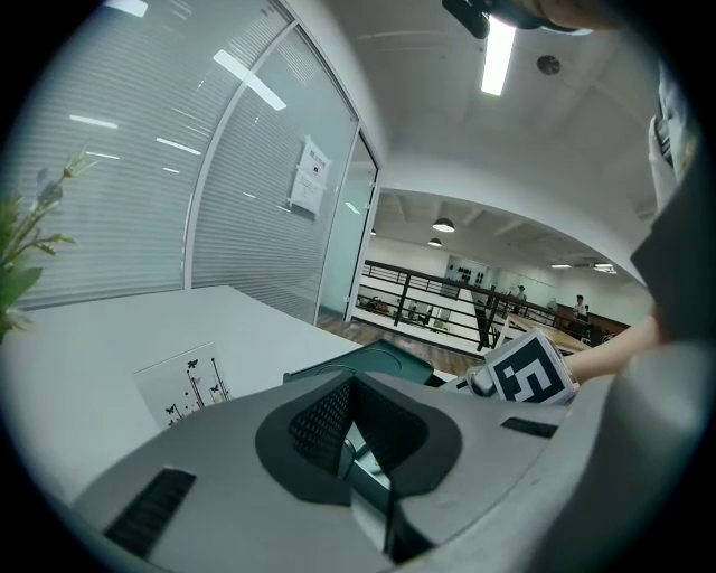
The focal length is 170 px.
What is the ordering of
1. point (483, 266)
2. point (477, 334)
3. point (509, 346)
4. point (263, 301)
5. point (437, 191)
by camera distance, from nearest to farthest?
point (509, 346), point (263, 301), point (437, 191), point (477, 334), point (483, 266)

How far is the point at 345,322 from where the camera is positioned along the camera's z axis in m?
2.60

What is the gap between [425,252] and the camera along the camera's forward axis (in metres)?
3.84

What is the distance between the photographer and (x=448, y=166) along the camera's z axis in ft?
6.66

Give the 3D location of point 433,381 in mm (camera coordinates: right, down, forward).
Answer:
(153, 197, 305)

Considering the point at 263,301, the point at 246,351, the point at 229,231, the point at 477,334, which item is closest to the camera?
the point at 246,351

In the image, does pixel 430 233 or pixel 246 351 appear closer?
pixel 246 351

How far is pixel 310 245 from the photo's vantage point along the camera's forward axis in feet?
4.29

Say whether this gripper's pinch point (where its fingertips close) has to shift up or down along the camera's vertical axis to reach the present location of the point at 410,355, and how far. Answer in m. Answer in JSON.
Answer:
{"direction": "down", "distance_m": 0.099}

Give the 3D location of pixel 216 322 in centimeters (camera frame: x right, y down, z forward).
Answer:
(-41.7, 10.9, 39.9)

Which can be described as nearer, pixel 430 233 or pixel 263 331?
pixel 263 331

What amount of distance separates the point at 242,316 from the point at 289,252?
2.329 ft

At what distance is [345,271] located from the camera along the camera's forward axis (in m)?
2.21

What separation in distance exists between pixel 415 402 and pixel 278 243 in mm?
1119

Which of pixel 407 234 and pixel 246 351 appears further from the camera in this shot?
pixel 407 234

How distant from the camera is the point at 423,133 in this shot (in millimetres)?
2074

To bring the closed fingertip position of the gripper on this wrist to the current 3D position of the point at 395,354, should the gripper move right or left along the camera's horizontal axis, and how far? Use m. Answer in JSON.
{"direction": "right", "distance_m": 0.071}

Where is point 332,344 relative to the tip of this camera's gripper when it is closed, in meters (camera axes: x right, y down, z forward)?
(-0.086, 0.118, 0.364)

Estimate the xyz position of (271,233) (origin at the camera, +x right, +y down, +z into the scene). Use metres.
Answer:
(-0.528, -0.314, 0.920)

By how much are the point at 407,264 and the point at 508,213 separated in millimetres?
2403

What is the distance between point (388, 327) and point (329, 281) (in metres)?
1.31

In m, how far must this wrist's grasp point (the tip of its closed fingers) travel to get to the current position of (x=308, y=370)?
0.17

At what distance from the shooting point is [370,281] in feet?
10.34

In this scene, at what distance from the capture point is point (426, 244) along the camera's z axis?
3815 mm

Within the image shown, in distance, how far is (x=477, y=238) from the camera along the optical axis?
344.8 cm

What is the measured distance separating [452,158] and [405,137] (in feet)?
2.77

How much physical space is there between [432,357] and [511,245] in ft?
11.46
